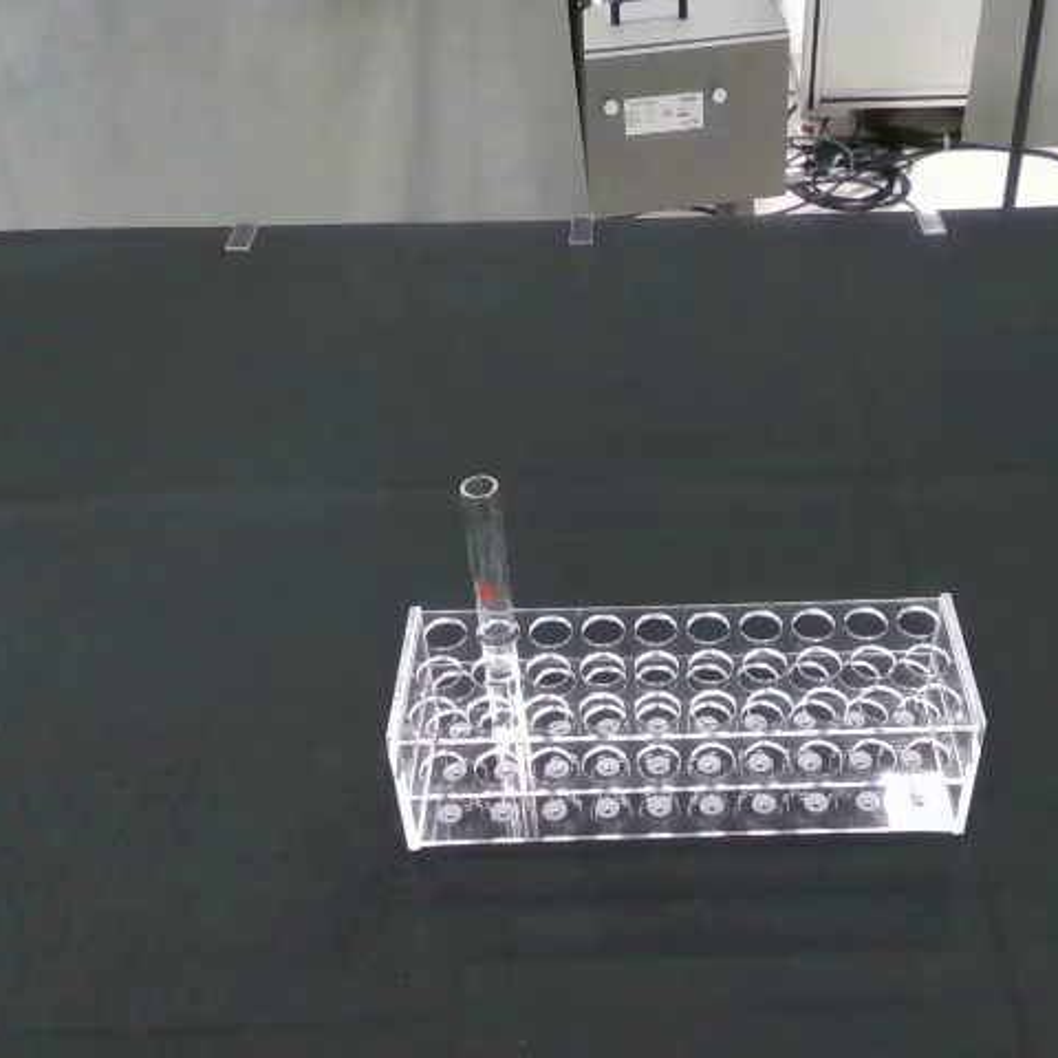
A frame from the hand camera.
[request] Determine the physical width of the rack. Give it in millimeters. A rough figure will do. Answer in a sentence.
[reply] To grasp the rack, the gripper must open about 103 millimeters.
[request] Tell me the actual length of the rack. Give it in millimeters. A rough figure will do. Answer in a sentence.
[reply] The actual length of the rack is close to 250 millimeters.
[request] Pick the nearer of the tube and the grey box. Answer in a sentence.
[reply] Of the tube and the grey box, nearest the camera position is the tube.
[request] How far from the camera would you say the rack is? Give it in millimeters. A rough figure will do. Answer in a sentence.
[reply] The distance from the camera to the rack is 604 millimeters.
